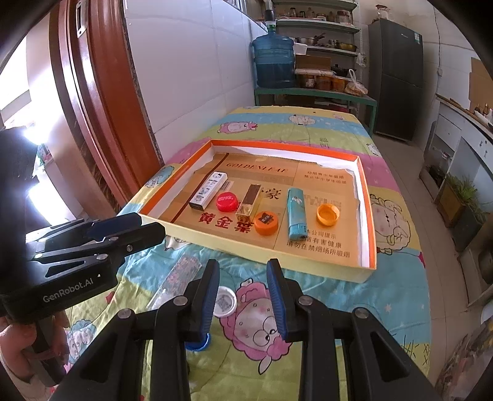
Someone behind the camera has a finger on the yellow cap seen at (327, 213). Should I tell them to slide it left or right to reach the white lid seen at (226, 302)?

Left.

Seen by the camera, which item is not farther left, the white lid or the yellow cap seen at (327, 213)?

The yellow cap.

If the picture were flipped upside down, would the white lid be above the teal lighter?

Yes.

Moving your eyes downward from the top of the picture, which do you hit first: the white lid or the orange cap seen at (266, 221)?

The orange cap.

